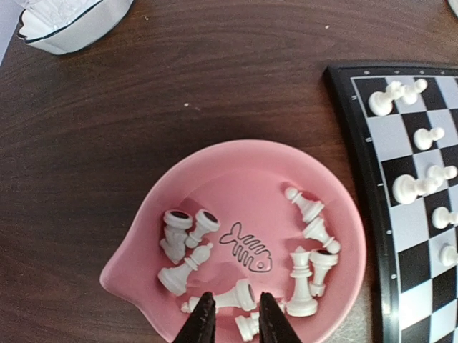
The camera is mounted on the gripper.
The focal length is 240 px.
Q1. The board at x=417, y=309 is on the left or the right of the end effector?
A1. Right.

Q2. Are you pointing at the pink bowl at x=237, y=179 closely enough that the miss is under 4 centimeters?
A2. yep

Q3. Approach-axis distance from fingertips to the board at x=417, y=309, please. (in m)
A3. About 0.013 meters along the axis.

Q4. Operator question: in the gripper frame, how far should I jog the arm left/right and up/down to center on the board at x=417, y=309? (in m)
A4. It's 0.135 meters right and 0.055 meters down in the gripper's frame.

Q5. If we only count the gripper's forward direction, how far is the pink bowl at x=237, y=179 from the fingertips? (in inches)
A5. I'd say 2.9 inches.

